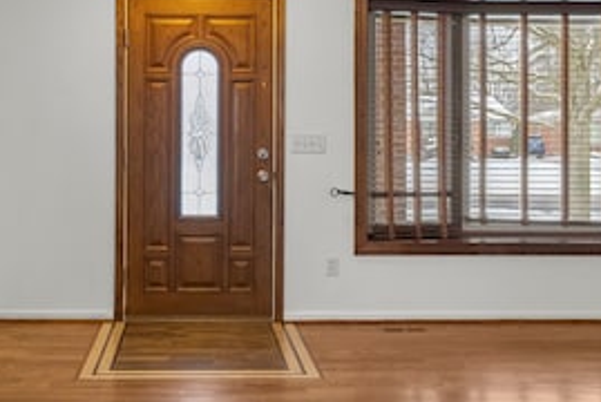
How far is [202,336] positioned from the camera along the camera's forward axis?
495 cm

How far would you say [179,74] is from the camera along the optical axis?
523cm

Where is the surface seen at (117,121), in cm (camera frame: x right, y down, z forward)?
(-112, -48, 516)

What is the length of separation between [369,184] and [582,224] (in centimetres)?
134

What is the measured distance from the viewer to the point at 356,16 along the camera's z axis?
17.3 feet

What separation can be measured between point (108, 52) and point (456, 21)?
2151mm

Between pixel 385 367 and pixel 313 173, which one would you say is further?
pixel 313 173

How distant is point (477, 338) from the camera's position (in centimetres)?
510

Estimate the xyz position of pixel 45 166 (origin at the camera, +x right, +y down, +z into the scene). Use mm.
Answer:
(-1554, -209, 5143)

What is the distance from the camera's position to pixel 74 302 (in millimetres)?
5225

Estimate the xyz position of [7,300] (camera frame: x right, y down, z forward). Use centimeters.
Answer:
(-179, 61, 518)

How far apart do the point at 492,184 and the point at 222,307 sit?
6.02 ft

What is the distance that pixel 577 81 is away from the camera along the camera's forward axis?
18.1 ft

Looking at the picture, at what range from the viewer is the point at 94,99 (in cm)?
514

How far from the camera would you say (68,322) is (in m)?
5.15

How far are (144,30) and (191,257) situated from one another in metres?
1.43

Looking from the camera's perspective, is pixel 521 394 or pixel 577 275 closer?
pixel 521 394

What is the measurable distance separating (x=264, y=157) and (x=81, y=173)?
112cm

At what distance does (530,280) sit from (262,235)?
166 cm

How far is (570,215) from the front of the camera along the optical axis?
18.4 feet

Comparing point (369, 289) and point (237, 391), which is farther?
point (369, 289)
